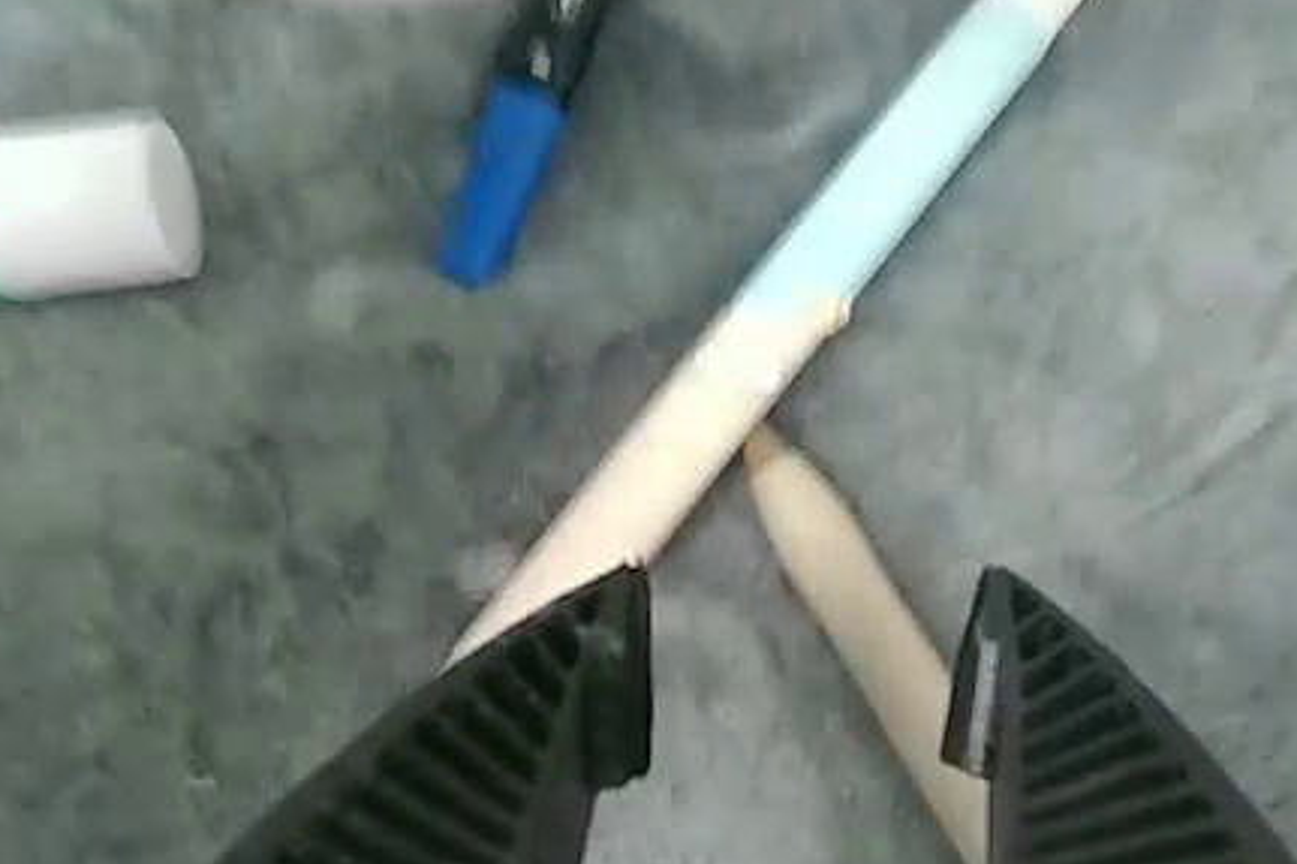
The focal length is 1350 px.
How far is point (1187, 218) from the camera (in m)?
0.19
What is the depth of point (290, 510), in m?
0.18
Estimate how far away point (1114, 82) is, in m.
0.19
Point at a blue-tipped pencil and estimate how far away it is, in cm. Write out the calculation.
Location: (820, 275)
Edges: (749, 278), (825, 338)
Span in the image = sqrt((825 - 749)^2 + (338 - 278)^2) = 97 px
Actual span ≈ 1.3 cm
Distance = focal length * actual span / span in the image = 1350 * 1.3 / 97 = 18.1 cm
